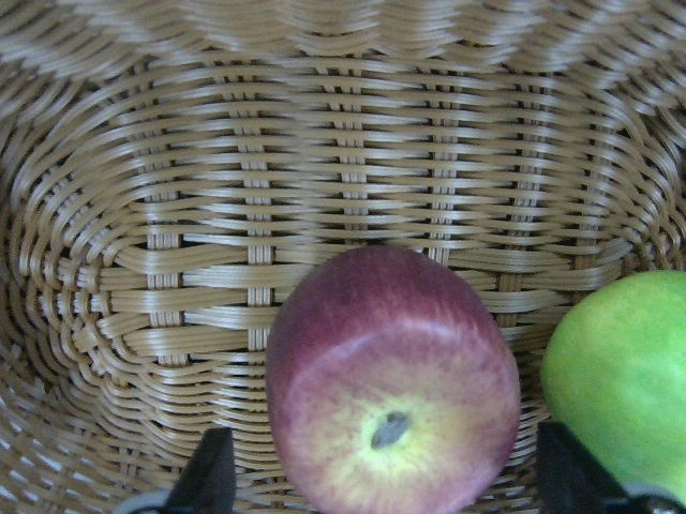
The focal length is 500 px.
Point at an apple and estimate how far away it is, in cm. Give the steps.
Location: (393, 379)
Opposite edges: (266, 379), (518, 379)
Span in pixels = 518 - 266 = 252 px
Physical span ≈ 6.9 cm
Depth = focal length · physical span / span in pixels = 500 · 6.9 / 252 = 13.7 cm
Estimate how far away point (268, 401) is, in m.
0.139
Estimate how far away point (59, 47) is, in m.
0.133
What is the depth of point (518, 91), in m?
0.175
